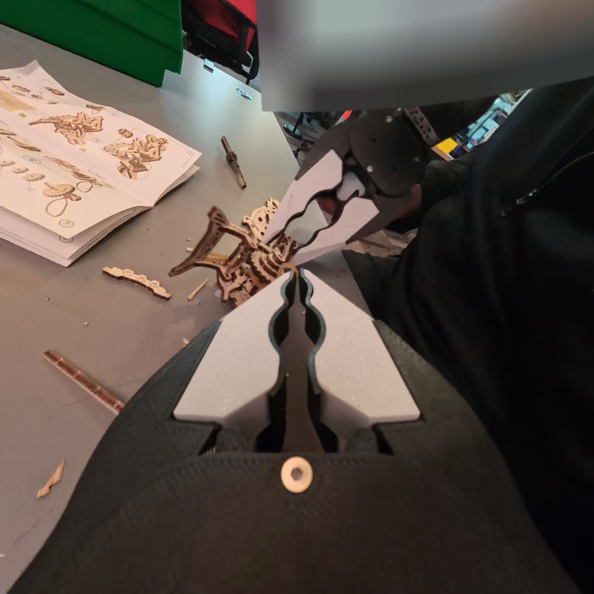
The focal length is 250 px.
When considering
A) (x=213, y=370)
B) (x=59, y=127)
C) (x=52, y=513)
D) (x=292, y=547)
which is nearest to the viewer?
(x=292, y=547)

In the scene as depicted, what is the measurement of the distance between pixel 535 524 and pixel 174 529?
0.957 feet

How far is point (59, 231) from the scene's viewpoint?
0.143 m

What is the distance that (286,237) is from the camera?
22.9 cm

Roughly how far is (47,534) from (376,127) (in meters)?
0.301

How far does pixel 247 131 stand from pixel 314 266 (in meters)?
0.294

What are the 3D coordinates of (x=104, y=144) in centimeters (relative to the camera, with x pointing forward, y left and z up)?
(21.9, 16.5, 13.0)

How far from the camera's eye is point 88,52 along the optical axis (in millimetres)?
300

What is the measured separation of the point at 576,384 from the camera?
161 mm

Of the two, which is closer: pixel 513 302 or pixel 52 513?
pixel 52 513

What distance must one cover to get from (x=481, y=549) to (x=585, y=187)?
9.40 inches

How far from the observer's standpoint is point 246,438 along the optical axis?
0.071m

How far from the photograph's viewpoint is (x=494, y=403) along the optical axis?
0.205 meters

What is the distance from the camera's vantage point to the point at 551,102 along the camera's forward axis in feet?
0.650

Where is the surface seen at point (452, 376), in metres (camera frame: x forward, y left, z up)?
(0.230, -0.142, -0.072)

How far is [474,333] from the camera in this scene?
0.217m

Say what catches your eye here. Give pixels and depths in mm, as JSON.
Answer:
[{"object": "grey table", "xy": [94, 340], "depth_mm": 138}]

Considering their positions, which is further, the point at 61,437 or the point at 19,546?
the point at 61,437
